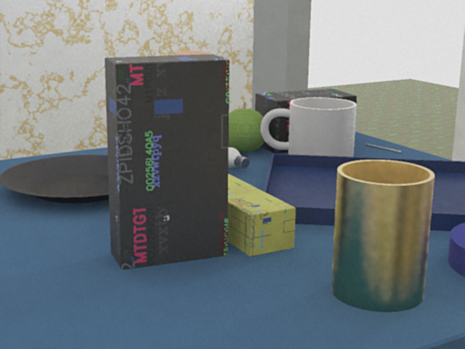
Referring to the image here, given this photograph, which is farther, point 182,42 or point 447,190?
point 182,42

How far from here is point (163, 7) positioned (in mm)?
1293

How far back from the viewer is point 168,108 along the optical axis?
0.619 metres

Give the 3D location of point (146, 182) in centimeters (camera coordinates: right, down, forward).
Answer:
(-7.0, 0.6, 62.8)

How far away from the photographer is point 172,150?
2.065 ft

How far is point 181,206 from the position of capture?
64.5 centimetres

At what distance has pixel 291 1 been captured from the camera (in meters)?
3.671

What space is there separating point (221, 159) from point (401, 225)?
16.9 centimetres

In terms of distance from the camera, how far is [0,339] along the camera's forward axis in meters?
0.522

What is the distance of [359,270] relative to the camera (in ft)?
1.865

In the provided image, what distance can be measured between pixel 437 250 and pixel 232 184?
202 mm

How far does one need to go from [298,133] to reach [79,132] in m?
0.455

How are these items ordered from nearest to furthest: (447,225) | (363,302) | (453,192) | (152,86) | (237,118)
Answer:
(363,302), (152,86), (447,225), (453,192), (237,118)

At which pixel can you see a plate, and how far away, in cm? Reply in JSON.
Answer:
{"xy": [61, 178], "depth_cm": 88.8}

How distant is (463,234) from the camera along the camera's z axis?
2.181ft

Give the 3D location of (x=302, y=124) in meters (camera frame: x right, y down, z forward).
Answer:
(0.087, -0.062, 0.953)

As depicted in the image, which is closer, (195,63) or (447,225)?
(195,63)

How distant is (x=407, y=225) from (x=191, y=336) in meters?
0.174

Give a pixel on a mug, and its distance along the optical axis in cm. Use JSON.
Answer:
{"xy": [316, 127], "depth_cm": 94.5}
